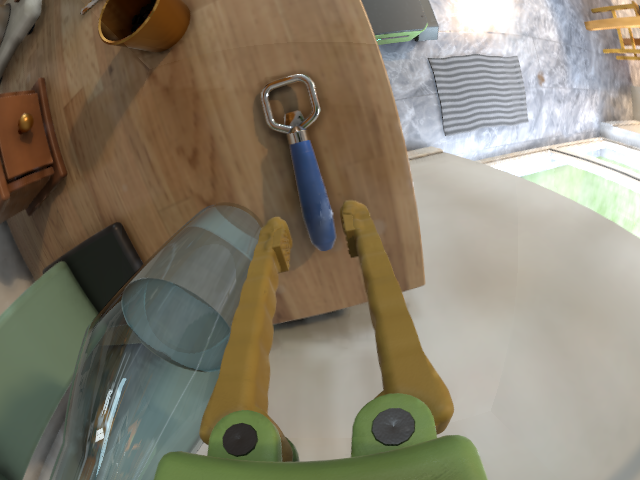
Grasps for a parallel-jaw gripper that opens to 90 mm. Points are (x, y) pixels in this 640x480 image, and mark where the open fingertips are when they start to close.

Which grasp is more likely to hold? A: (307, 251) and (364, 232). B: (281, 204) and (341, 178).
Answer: B

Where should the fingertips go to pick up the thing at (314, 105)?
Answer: [[279, 170], [331, 156]]

